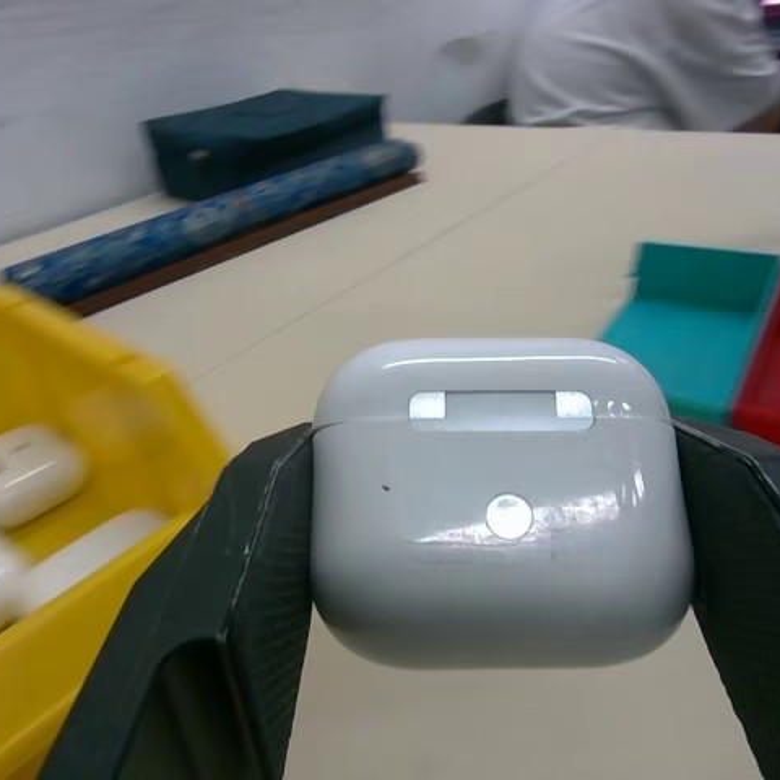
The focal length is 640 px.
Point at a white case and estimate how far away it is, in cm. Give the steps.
Position in the image: (502, 527)
Endpoints: (314, 503), (683, 503)
Size in pixels = 683 - 314 = 369 px
True size ≈ 4.9 cm
Distance from the camera = focal length * true size / size in pixels = 640 * 4.9 / 369 = 8.5 cm
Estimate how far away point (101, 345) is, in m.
0.21
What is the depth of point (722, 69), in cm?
101.0
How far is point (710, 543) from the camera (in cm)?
8.1
